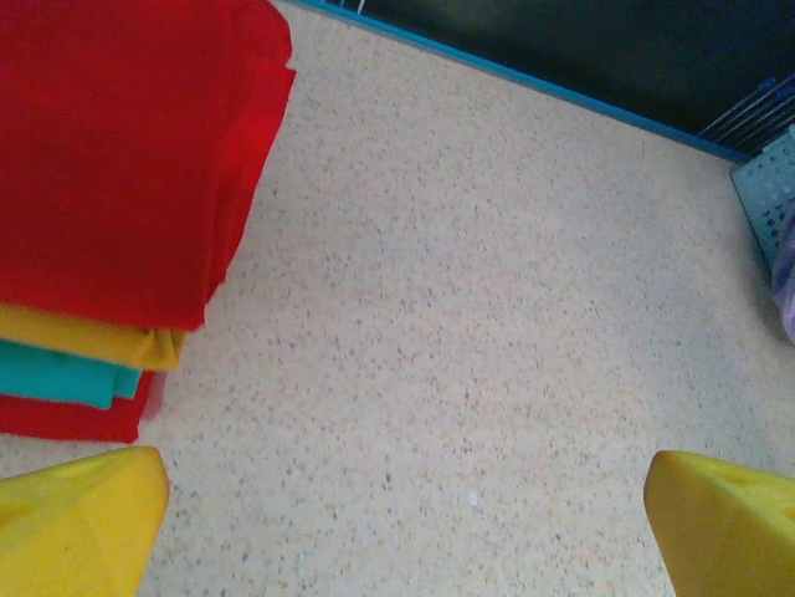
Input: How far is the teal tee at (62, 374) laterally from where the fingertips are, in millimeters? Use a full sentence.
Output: The left/right gap between the gripper fingers and the teal tee at (62, 374) measures 150 millimeters to the left.
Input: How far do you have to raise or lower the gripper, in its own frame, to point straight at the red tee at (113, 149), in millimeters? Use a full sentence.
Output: The gripper's vertical error to the red tee at (113, 149), expressed in its own frame, is 39 millimeters up.
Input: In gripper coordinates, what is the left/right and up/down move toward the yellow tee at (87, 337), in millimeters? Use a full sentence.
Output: The in-plane displacement from the gripper axis to the yellow tee at (87, 337) amounts to 126 millimeters to the left and 28 millimeters down.
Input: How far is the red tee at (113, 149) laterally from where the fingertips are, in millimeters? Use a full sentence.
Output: The left/right gap between the gripper fingers and the red tee at (113, 149) measures 115 millimeters to the left.
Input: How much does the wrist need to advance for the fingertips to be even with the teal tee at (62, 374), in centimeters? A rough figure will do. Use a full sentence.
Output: For the fingertips to be even with the teal tee at (62, 374), the arm must advance 10 centimeters.
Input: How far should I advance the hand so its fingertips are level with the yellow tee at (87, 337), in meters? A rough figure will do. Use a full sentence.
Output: Projected onto the approach axis, the distance from the fingertips to the yellow tee at (87, 337) comes to 0.09 meters.
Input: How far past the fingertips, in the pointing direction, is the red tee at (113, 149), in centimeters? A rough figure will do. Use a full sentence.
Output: The red tee at (113, 149) lies ahead of the gripper tips, along the gripper axis, by 12 centimeters.
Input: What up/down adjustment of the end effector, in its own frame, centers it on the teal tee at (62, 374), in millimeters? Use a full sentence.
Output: For the arm to point straight at the teal tee at (62, 374), its up/down shift in gripper coordinates is 52 millimeters down.
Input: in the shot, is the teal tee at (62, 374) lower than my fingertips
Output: No.
